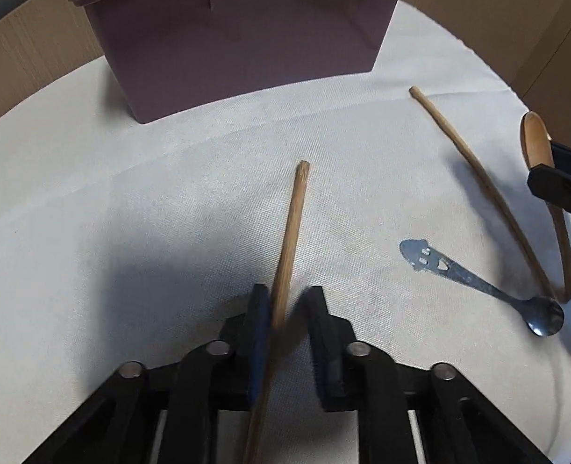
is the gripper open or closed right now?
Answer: it's open, with a gap between its two fingers.
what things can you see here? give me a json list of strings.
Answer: ["dark purple container", "pale cloth", "thin wooden sticks", "metal spoon", "wooden item with a black part around it", "black gripper fingers"]
whats closer to the camera the point at x=342, y=404 or the purple utensil bin @ x=239, y=41
Answer: The point at x=342, y=404 sits closer.
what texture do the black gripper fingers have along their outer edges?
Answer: bumpy, with rounded knobs
The purple utensil bin @ x=239, y=41 is how far from the metal smiley-handled spoon @ x=473, y=280 in cm? Roughly is fine.
Answer: It's about 21 cm.
Estimate how far from the lens the metal smiley-handled spoon @ x=473, y=280 is. (Unit: cm) Roughly is fine.
Answer: I'd say 16 cm.
distance camera the wooden chopstick @ x=291, y=228
(Unit: cm) Roughly is fine.
Answer: Maybe 16 cm.
